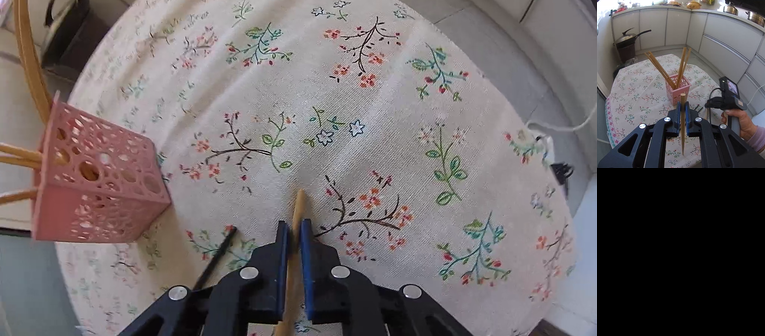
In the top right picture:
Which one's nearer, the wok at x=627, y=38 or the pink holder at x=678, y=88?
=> the pink holder
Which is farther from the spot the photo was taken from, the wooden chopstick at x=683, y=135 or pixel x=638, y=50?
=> pixel x=638, y=50
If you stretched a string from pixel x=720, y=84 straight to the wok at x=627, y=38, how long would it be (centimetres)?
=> 94.2 centimetres
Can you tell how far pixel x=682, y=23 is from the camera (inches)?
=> 40.5 inches
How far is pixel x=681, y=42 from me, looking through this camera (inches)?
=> 52.0 inches
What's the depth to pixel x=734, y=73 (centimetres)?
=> 70.7 centimetres
